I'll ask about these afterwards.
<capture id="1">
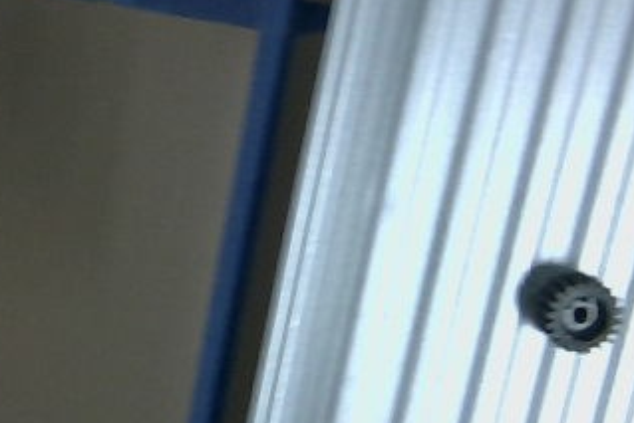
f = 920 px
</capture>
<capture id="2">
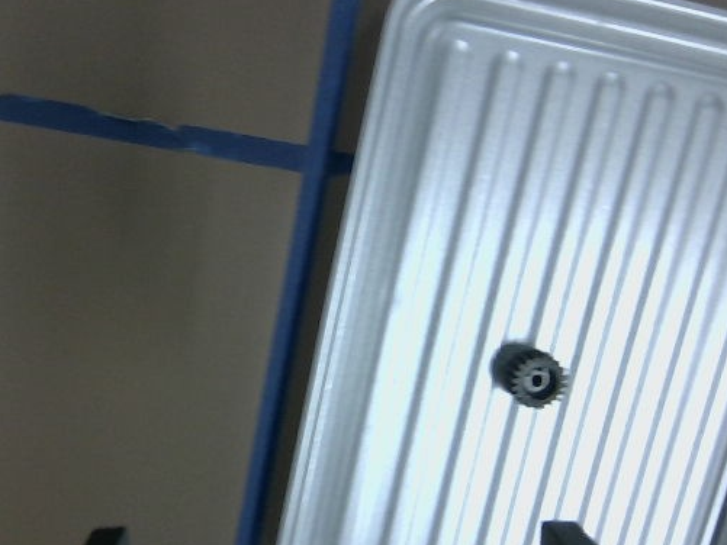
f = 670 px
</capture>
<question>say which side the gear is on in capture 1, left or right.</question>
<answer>right</answer>
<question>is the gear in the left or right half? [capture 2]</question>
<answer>right</answer>
